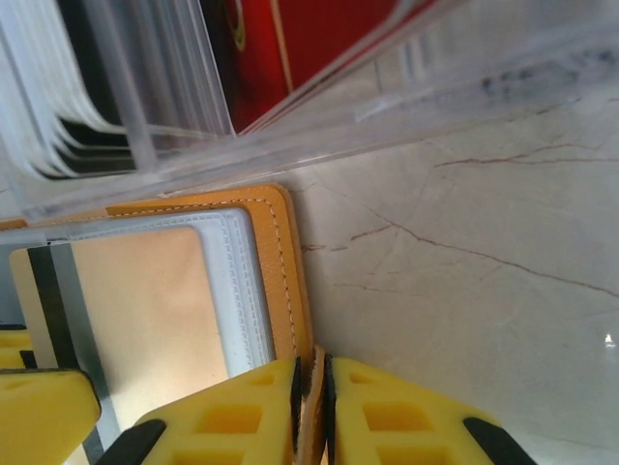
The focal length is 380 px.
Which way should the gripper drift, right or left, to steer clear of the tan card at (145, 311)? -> right
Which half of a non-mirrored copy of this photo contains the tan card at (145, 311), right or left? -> left
